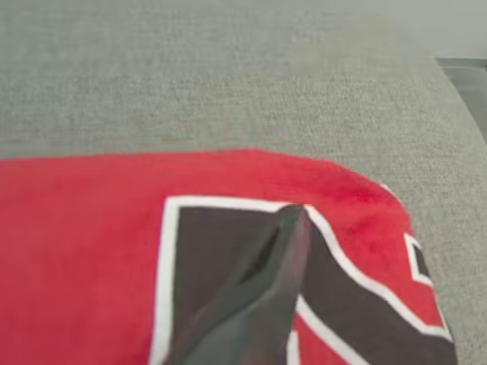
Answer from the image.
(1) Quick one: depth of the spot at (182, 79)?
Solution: Close to 23.8 cm.
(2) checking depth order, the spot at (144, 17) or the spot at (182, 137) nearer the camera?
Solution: the spot at (182, 137)
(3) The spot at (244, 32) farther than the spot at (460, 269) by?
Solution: Roughly 7.7 cm farther from the camera.
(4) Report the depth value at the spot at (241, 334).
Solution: It's 8.2 cm away.
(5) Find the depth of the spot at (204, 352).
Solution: That's 7.9 cm.
